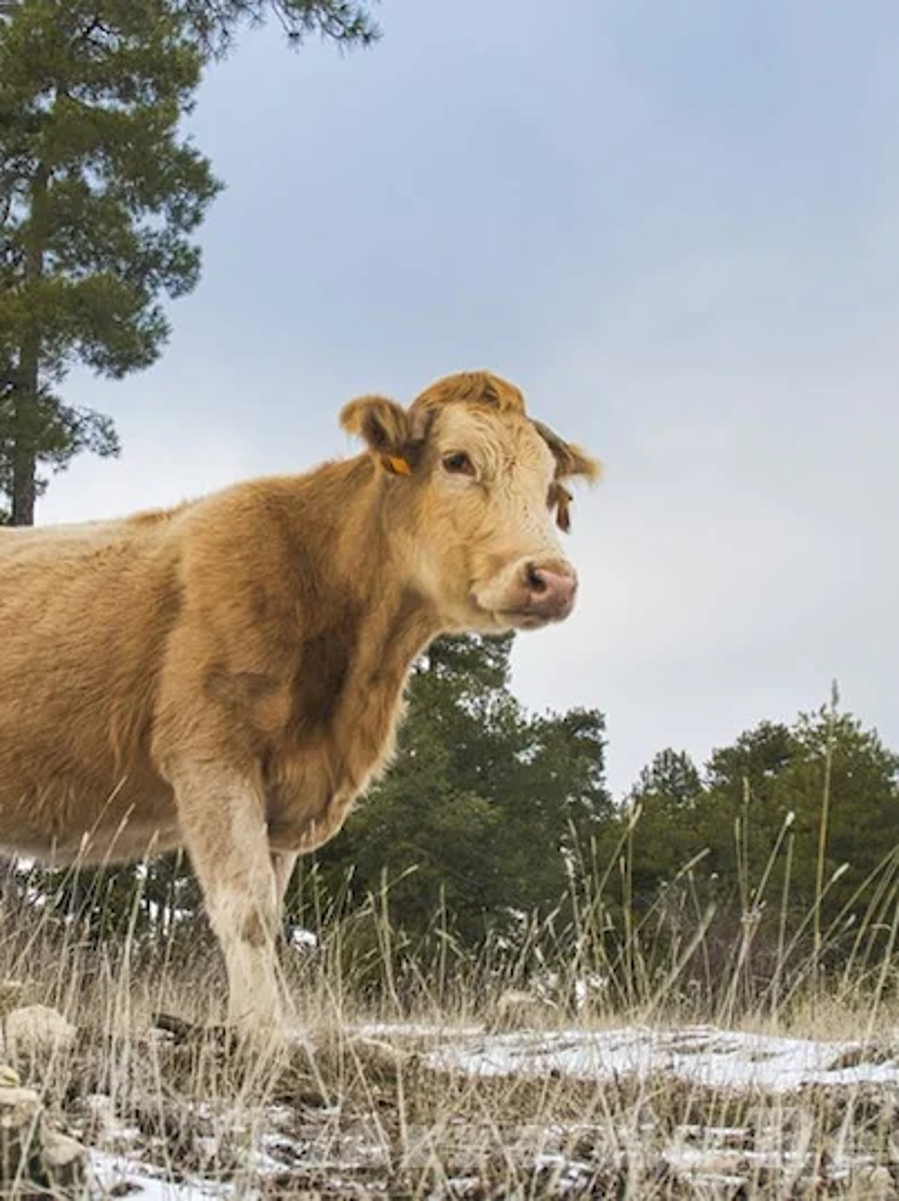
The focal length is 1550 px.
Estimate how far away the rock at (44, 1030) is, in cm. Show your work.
Edge pixels: (2, 1029), (78, 1029)
Real span ≈ 20.4 cm
Span in pixels = 78 - 2 = 76 px
Distance from the camera = focal length × real span / span in pixels = 1550 × 20.4 / 76 = 416.1 cm
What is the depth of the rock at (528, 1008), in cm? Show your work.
Edge pixels: (488, 1019), (560, 1010)
Real span ≈ 34.6 cm
Span in pixels = √((560 - 488)² + (1019 - 1010)²) = 73 px
Distance from the camera = focal length × real span / span in pixels = 1550 × 34.6 / 73 = 734.7 cm
